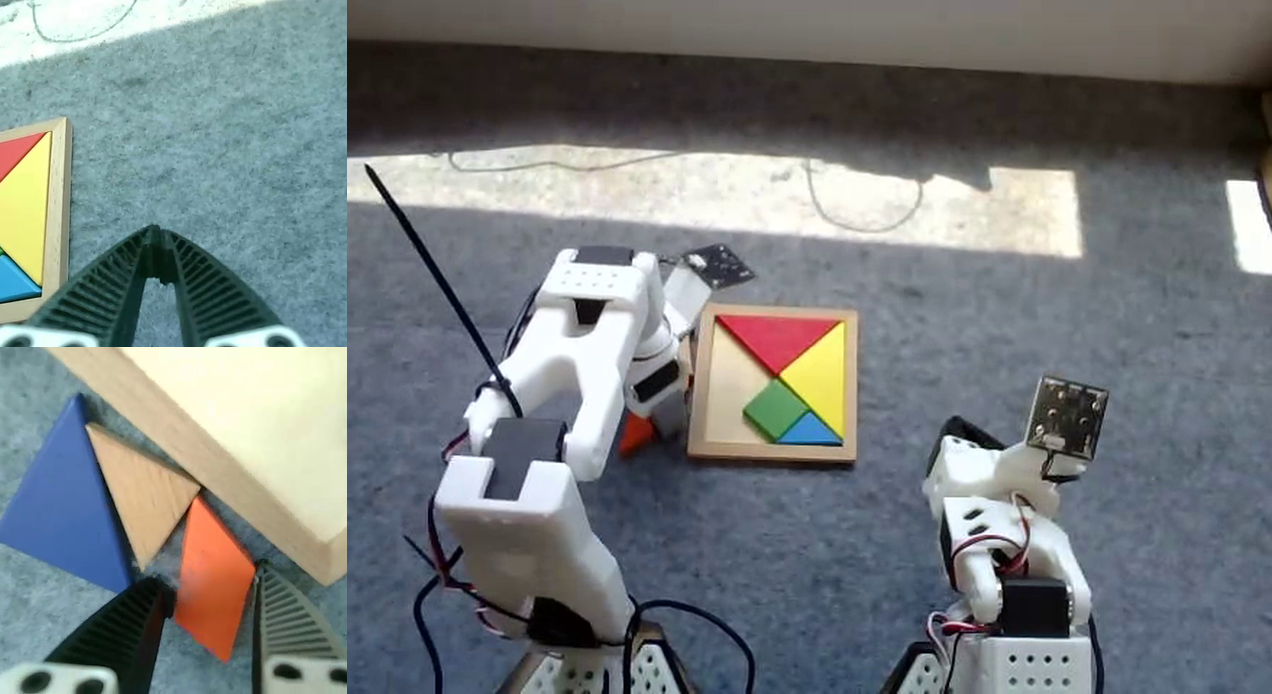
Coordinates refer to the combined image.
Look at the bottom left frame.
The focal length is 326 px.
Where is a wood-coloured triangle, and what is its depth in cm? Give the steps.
Location: (142, 495)
Edges: (112, 498), (180, 471)
Span in pixels = √((180 − 112)² + (498 − 471)²) = 73 px
True span ≈ 2.1 cm
Distance from the camera = focal length × true span / span in pixels = 326 × 2.1 / 73 = 9.4 cm
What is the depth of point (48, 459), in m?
0.085
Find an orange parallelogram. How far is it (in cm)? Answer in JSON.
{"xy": [210, 589], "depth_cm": 11.0}
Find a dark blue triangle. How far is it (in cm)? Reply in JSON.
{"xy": [63, 513], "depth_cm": 9.2}
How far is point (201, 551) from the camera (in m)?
0.103
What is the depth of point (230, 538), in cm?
10.1
